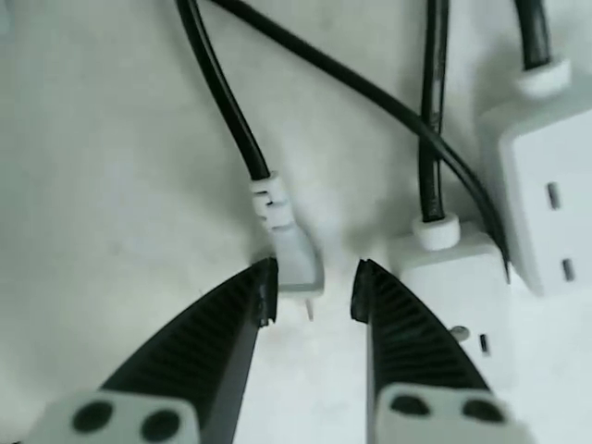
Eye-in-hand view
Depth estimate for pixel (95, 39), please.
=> Roughly 10.2 cm.
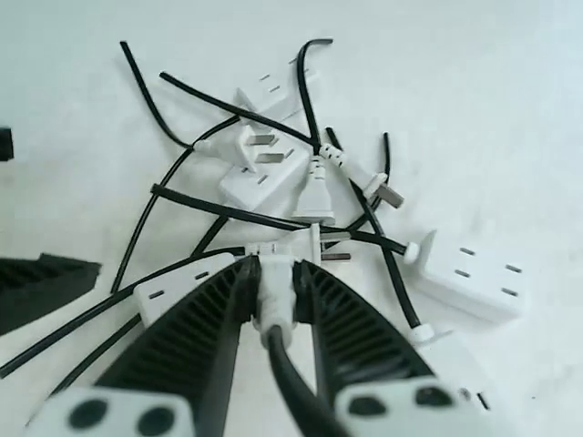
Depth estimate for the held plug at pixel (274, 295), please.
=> Roughly 11.9 cm.
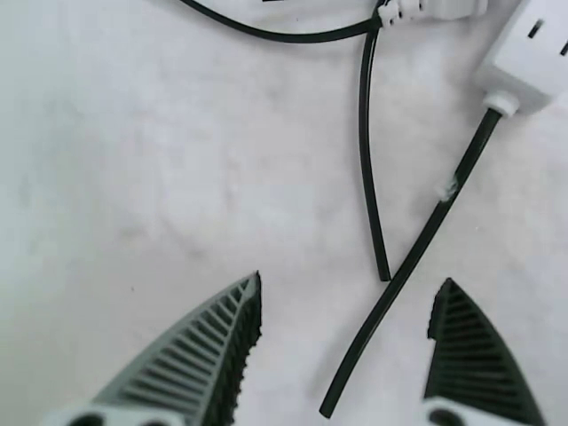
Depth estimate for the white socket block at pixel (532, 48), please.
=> Roughly 12.6 cm.
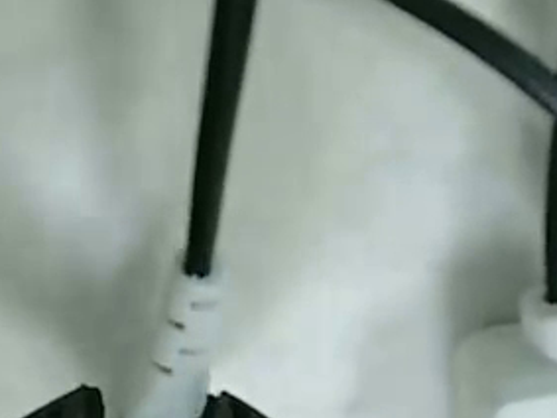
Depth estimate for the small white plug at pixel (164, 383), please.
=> Roughly 12.0 cm.
